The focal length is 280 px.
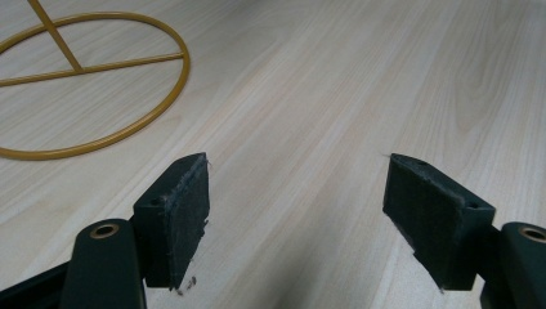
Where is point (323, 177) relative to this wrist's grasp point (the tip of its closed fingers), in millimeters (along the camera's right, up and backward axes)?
(21, -7, -55)

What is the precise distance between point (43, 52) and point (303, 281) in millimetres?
263

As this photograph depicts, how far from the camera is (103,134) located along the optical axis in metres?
0.180

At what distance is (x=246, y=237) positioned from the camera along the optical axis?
0.475 ft

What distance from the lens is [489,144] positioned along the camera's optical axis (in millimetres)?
185

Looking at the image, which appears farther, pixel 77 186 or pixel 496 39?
pixel 496 39

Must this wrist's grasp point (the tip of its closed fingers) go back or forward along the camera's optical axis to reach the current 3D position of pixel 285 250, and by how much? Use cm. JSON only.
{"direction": "forward", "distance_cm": 2.9}

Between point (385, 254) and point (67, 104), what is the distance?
225 mm

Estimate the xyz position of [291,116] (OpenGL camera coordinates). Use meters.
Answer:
(0.014, 0.026, -0.195)

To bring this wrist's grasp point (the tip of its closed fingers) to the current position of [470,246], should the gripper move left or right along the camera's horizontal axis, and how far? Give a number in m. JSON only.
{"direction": "right", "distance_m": 0.039}

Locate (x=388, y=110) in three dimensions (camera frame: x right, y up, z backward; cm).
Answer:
(8.4, 3.2, -20.0)

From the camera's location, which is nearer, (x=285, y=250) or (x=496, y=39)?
(x=285, y=250)

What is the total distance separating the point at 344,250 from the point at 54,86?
22.8 centimetres

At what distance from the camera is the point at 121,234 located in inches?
2.52

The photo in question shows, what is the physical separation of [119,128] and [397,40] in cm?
24.2

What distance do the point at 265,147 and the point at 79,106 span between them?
0.441 ft

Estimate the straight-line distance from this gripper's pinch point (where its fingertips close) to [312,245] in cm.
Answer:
5.2

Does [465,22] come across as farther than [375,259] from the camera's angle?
Yes

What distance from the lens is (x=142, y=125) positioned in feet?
0.601

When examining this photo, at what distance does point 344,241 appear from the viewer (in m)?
0.145

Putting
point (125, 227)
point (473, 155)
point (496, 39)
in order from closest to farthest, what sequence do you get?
1. point (125, 227)
2. point (473, 155)
3. point (496, 39)

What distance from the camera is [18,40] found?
0.756 ft

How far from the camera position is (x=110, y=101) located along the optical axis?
7.75 inches

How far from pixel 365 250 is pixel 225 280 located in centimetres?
7.1

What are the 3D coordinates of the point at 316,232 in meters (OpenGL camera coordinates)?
(0.024, -0.042, -0.148)

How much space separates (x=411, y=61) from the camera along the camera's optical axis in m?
0.235

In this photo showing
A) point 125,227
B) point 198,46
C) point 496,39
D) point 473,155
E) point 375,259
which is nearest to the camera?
point 125,227
